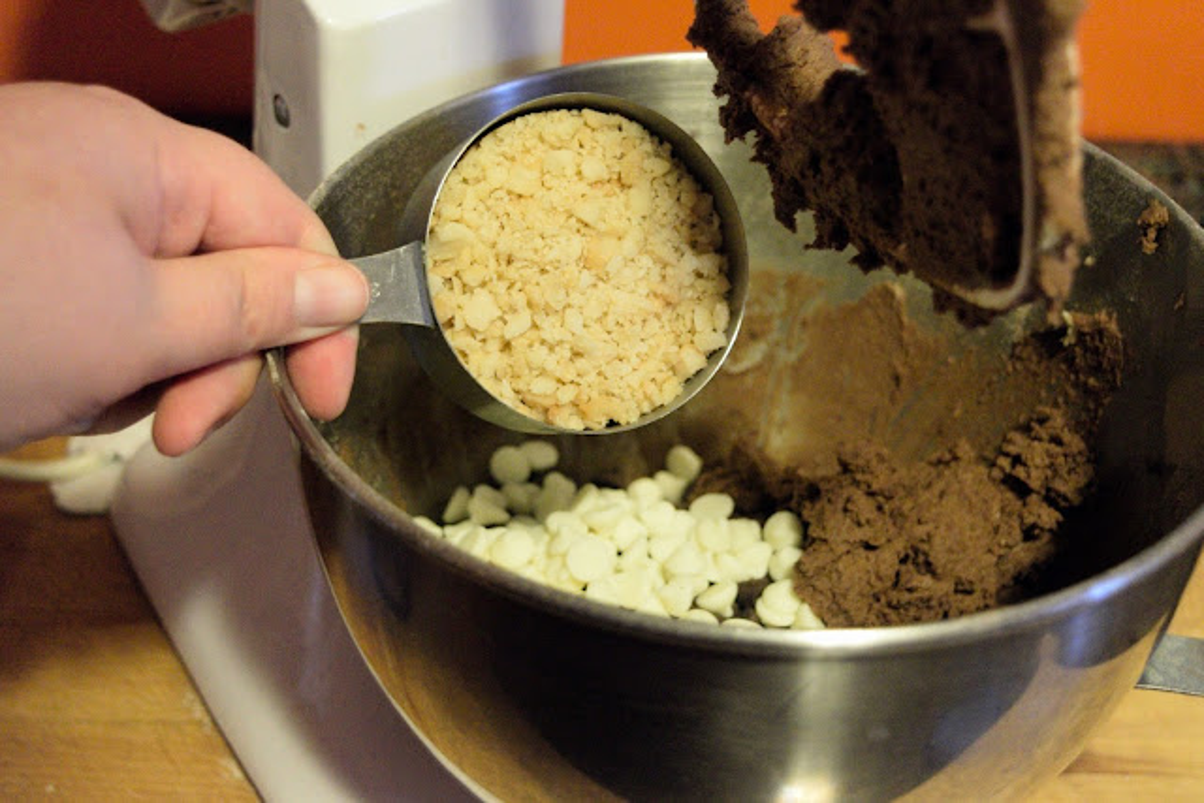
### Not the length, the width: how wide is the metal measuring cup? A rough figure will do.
0.08 m

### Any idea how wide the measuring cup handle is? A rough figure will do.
0.02 m

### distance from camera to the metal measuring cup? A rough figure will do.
0.42 m

